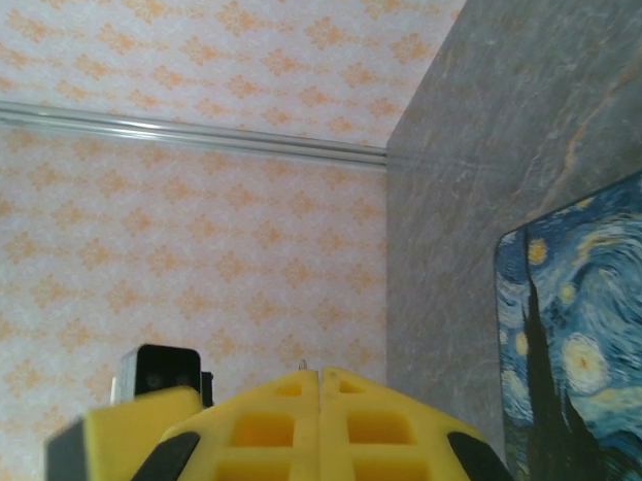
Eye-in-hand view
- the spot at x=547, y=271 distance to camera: 0.186 m
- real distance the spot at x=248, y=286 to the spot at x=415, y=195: 0.348 m
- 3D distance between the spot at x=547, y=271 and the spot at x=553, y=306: 0.016 m
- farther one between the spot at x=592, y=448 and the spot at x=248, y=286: the spot at x=248, y=286
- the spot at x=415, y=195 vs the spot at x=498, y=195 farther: the spot at x=415, y=195
